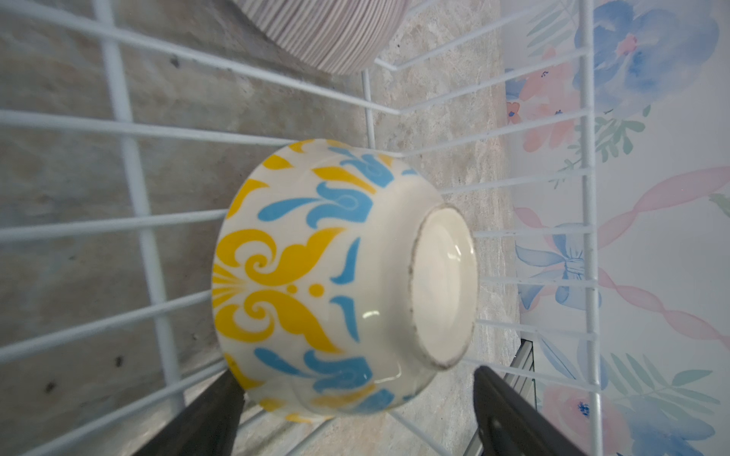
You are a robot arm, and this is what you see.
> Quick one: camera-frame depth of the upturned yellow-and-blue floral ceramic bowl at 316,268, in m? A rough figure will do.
0.07 m
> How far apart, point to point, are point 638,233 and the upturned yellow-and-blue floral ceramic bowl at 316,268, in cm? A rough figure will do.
52 cm
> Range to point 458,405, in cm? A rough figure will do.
28 cm
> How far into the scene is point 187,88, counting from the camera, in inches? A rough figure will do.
4 in
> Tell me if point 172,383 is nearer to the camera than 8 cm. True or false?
False
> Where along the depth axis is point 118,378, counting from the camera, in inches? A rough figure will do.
4 in
